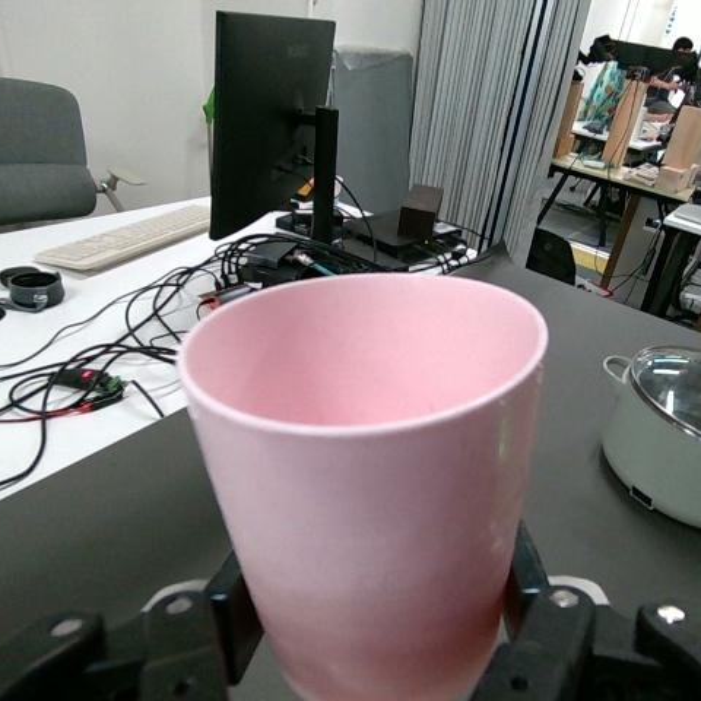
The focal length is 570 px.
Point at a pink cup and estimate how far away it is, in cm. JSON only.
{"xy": [364, 405], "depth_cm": 15.1}
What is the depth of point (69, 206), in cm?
187.6
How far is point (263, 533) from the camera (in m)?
0.098
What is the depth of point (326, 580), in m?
0.099
